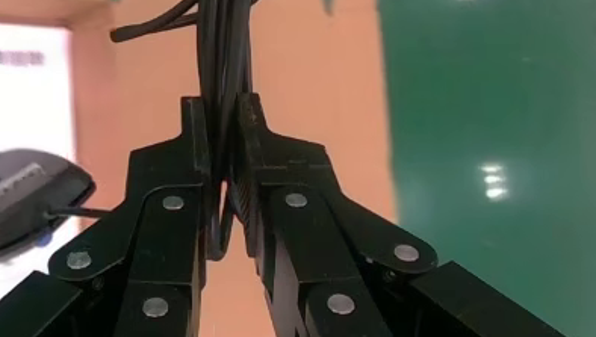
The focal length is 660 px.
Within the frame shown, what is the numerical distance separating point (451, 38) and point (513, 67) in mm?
158

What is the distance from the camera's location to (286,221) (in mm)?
111

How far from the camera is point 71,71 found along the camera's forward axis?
0.405m

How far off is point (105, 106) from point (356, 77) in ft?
0.656

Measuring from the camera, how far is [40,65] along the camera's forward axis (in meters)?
0.389

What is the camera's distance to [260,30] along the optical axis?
45.3 cm

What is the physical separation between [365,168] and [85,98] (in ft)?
0.700

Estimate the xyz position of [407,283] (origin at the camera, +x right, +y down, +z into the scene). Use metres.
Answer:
(0.015, 0.016, 0.102)

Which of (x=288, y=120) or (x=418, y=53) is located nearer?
(x=288, y=120)

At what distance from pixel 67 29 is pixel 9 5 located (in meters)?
0.052

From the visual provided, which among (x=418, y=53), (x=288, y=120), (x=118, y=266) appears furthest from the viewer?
(x=418, y=53)

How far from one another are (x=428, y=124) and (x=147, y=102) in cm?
44.9

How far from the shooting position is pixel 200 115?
0.145 meters

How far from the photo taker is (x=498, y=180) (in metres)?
0.888

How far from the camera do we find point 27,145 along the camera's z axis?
1.247ft

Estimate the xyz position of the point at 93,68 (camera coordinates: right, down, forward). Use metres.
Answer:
(-0.128, -0.062, 0.396)

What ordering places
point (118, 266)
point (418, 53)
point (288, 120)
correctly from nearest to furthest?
point (118, 266), point (288, 120), point (418, 53)

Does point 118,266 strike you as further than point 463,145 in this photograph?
No

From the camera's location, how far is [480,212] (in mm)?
842

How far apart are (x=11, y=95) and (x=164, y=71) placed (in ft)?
0.310

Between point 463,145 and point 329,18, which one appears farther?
point 463,145

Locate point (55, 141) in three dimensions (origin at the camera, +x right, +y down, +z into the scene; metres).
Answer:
(-0.151, -0.016, 0.394)

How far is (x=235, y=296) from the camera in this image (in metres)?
0.427
